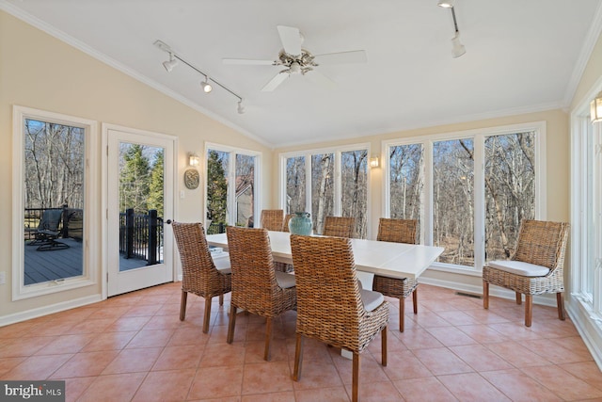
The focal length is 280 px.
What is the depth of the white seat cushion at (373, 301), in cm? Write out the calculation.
Edges: (361, 300), (384, 300)
Real span ≈ 16.6 cm
Span in the image = 384 - 361 = 23 px
Distance from the camera = focal length · real span / span in the image = 280 · 16.6 / 23 = 202.1 cm
